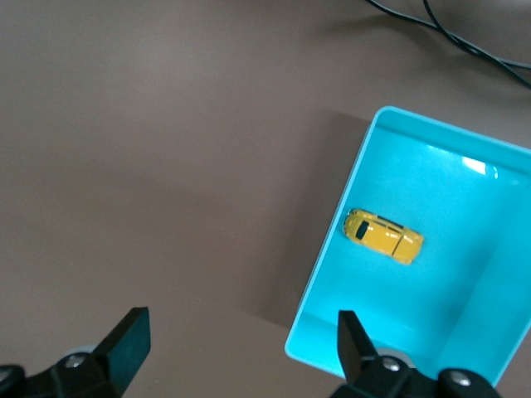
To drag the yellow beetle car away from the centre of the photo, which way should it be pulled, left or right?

Right

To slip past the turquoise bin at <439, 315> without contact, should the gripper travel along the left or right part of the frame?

Left

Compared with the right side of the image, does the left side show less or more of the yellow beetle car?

Less

